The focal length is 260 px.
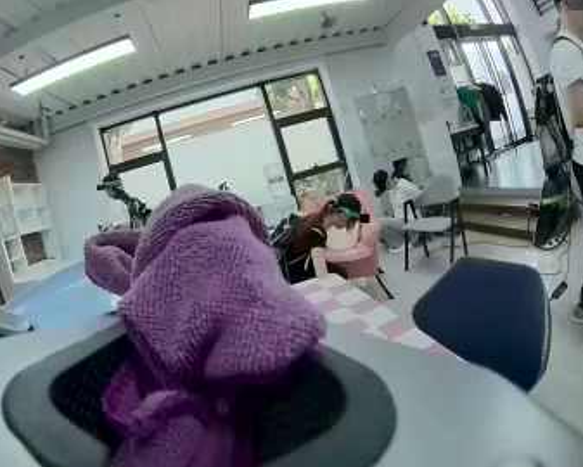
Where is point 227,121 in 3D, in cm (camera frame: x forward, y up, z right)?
(373.2, 172.2, -92.5)

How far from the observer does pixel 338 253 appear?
2.38 metres

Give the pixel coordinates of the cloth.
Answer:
(203, 336)

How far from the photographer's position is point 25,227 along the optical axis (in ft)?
6.94

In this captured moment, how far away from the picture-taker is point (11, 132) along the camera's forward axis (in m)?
1.80

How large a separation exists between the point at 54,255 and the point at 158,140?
240.0 cm

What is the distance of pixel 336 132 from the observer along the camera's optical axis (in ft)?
13.41

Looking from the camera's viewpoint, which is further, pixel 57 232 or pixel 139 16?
pixel 57 232

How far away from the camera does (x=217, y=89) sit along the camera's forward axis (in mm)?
3343

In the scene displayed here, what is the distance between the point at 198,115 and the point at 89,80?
172.1cm

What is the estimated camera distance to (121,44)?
1426mm

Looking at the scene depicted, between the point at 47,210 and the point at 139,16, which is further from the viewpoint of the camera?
the point at 47,210

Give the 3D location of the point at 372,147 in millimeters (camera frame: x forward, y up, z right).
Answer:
(3540, 1105, 1135)

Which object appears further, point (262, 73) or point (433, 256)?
point (262, 73)

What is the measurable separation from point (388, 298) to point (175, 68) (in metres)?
3.61

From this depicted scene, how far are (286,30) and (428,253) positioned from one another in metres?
3.15

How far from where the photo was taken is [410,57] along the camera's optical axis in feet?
12.96

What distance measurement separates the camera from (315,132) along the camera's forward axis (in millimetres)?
4078
